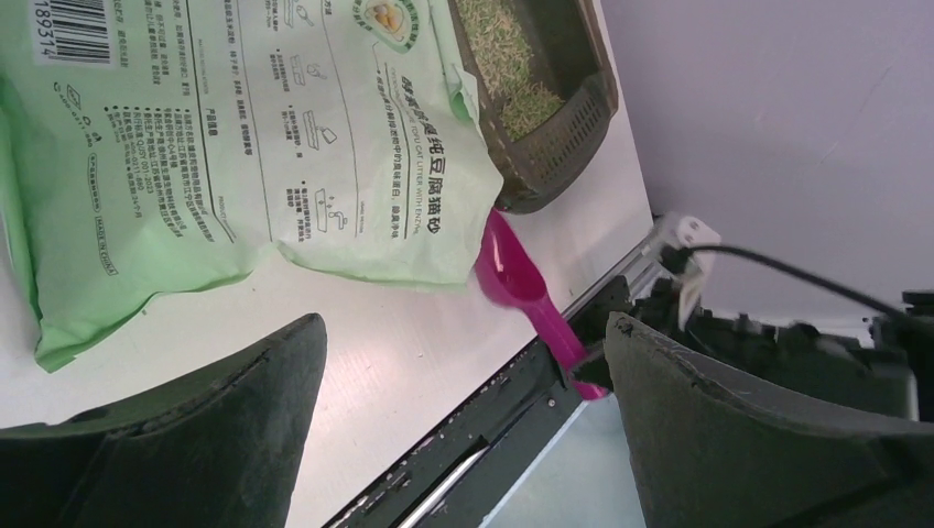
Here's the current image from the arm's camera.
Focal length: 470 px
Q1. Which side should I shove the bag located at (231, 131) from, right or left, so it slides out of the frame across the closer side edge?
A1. right

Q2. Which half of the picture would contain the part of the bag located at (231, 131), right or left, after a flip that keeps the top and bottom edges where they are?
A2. right

